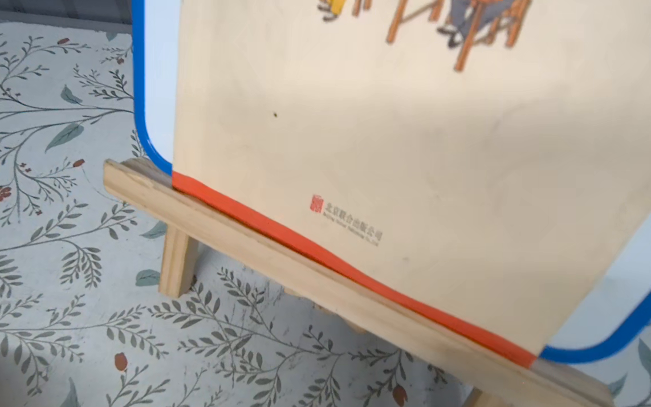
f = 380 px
> I want to know how far point (77, 210) is from the camera. [mm]
Around 263 millimetres.
> In this picture, how far from the camera is point (406, 333) (mm)?
Around 142 millimetres.
> Give the 3D distance separating point (554, 150) and point (264, 362). [mm]
Around 177 millimetres.
> From the camera's point of view, is point (512, 232) more than 60 millimetres away?
Yes.
> ok so point (146, 101) and point (408, 239), which one is further away from the camera in this shot
Point (146, 101).
> Distance of point (264, 362) from the lens (mm)?
Around 216 millimetres.
> depth of point (554, 150)
[mm]
Around 108 millimetres.
> how far point (406, 333) from point (408, 239)
[mm]
Around 35 millimetres.
